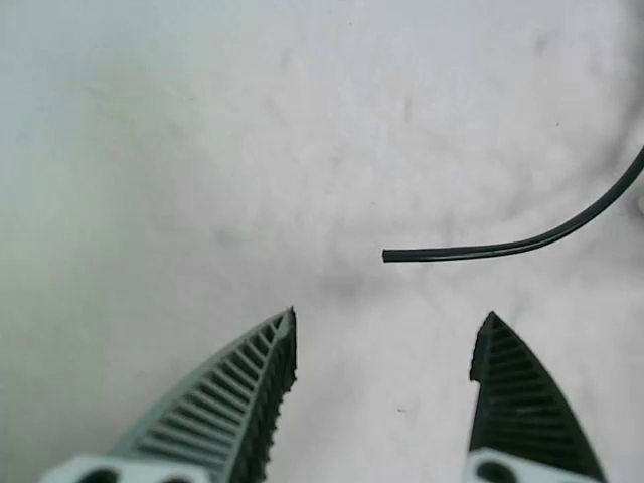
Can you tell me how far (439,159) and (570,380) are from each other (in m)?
0.09

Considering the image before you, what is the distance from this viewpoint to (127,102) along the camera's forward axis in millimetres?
180

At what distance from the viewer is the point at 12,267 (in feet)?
0.57

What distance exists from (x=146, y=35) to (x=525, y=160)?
0.16 meters

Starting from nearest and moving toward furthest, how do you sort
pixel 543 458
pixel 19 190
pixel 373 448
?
pixel 543 458 < pixel 373 448 < pixel 19 190

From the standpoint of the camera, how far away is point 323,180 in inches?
6.60

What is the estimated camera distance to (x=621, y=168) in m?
0.16

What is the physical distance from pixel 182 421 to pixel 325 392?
0.264 feet

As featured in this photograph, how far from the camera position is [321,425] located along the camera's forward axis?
0.504ft

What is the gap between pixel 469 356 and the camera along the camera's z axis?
0.15 meters

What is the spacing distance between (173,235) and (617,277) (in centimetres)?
16.1

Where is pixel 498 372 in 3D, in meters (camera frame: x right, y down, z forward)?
(0.040, 0.030, 0.103)

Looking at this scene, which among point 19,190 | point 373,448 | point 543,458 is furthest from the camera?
point 19,190

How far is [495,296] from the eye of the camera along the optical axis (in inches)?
6.35

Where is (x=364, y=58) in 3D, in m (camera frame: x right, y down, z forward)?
(0.016, -0.069, 0.174)

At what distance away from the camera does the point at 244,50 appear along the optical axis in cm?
17.9

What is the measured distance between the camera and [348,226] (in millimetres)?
164

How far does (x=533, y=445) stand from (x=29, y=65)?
221mm

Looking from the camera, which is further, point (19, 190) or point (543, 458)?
point (19, 190)

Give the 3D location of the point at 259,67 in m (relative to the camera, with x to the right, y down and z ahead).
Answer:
(-0.024, -0.067, 0.177)

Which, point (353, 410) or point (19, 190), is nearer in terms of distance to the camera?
point (353, 410)

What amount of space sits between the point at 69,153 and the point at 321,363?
127 mm
